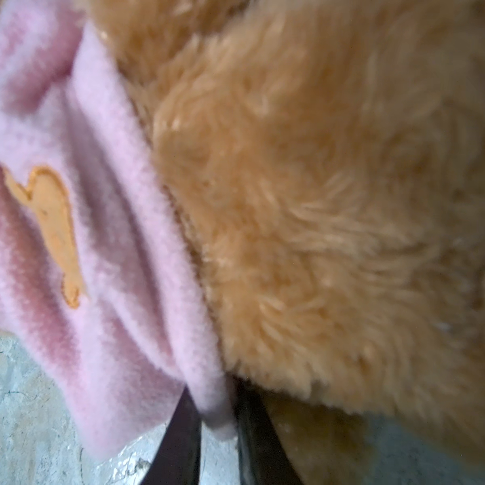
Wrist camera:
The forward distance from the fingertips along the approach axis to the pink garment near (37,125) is 0.9 centimetres.
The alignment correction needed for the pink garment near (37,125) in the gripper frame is 4.2 centimetres to the left and 8.1 centimetres up.
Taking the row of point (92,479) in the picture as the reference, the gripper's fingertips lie above it.
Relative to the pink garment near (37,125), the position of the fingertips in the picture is lower.
